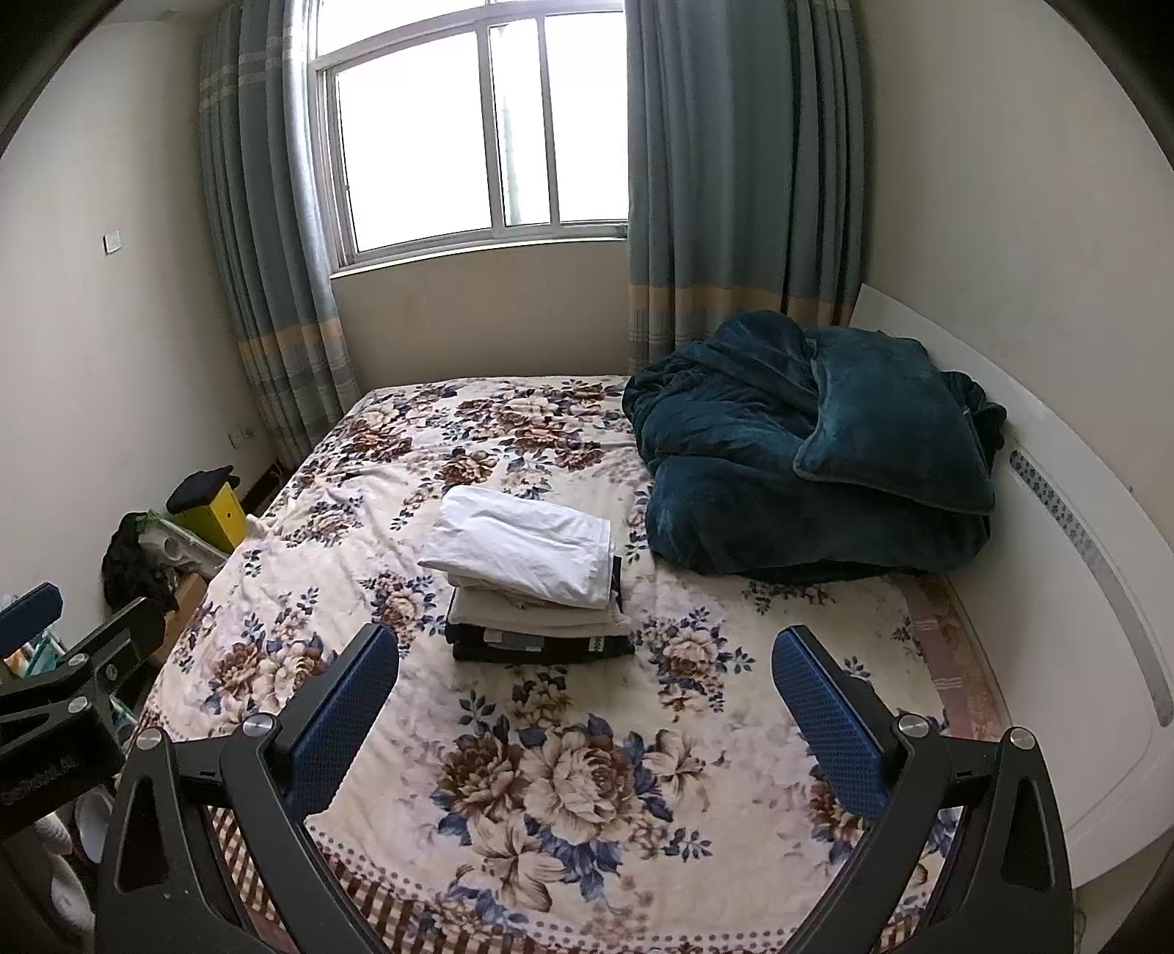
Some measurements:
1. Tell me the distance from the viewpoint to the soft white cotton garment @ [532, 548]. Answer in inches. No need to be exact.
27 inches
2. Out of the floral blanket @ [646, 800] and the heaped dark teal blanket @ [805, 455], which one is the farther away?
The heaped dark teal blanket
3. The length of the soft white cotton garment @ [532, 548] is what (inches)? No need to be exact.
11 inches
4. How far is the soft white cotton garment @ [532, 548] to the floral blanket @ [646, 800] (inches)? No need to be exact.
17 inches
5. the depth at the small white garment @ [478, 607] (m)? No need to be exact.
0.67 meters
